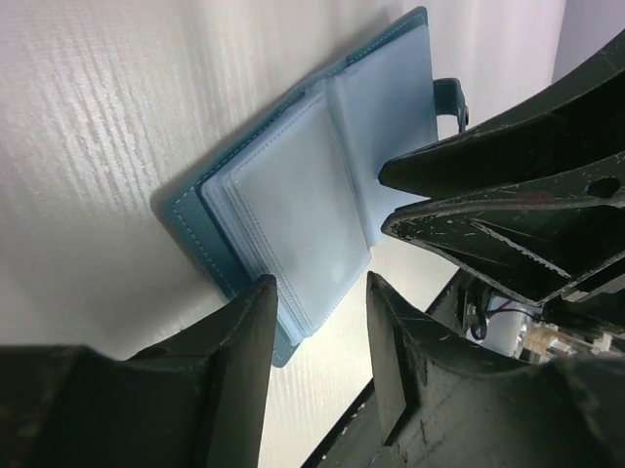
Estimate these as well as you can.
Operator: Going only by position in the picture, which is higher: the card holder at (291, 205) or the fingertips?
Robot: the card holder at (291, 205)
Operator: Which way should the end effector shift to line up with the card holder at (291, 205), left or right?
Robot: left
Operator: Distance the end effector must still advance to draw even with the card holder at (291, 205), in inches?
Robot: 0.9
